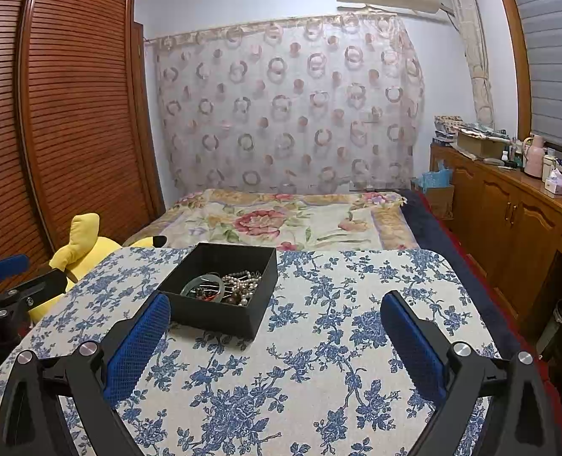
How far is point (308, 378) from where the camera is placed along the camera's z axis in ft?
0.783

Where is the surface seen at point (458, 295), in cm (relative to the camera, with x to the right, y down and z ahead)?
(26.1, 10.1, 31.0)

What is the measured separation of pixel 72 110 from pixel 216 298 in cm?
104.4

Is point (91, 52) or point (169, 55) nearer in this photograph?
point (91, 52)

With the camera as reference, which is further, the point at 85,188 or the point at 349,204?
the point at 349,204

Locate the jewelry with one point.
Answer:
[226, 285]

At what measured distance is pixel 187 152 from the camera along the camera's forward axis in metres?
2.196

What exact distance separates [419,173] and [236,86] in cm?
173.2

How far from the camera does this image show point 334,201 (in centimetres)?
143.0

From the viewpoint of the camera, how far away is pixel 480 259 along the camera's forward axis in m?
1.291

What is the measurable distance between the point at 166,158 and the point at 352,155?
66.65 inches

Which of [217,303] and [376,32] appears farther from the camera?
[376,32]

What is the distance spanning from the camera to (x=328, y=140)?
2046 millimetres

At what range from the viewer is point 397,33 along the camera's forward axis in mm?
1543

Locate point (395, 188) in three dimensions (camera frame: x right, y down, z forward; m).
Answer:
(0.998, -0.340, 2.108)

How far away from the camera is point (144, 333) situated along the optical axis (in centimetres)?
8.5

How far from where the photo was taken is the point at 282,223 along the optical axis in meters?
1.244

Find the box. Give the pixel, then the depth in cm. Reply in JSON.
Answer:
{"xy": [220, 319], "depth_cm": 28.8}

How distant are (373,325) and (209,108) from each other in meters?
2.187
